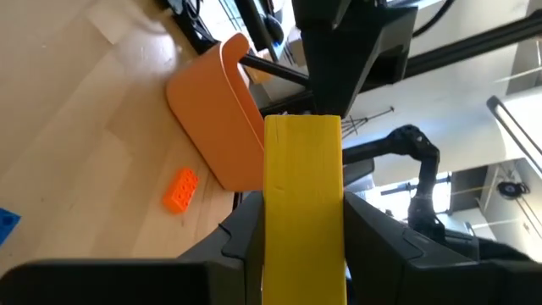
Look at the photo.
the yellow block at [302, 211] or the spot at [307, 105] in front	yellow block at [302, 211]
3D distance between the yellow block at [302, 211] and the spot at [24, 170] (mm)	266
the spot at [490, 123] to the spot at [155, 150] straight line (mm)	4140
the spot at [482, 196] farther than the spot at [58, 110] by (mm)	4123
